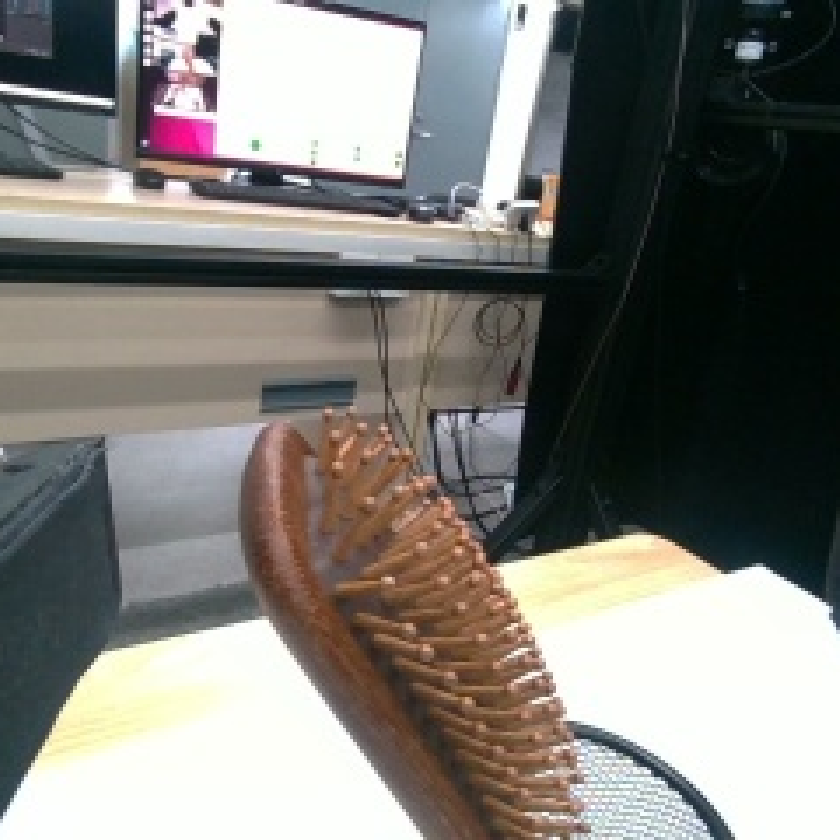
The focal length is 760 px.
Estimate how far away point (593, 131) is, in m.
1.325
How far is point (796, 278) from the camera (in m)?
1.325
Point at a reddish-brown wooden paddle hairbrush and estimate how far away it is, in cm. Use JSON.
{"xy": [390, 603], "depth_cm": 14.4}
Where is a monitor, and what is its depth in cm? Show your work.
Location: (278, 89)
Edge pixels: (138, 85), (414, 97)
Apparent size = √((414 − 138)² + (97 − 85)²) = 276 px
True size ≈ 60.8 cm
Distance from the camera = focal length × true size ÷ apparent size = 760 × 60.8 ÷ 276 = 167.4 cm
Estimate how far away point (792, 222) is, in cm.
132.2
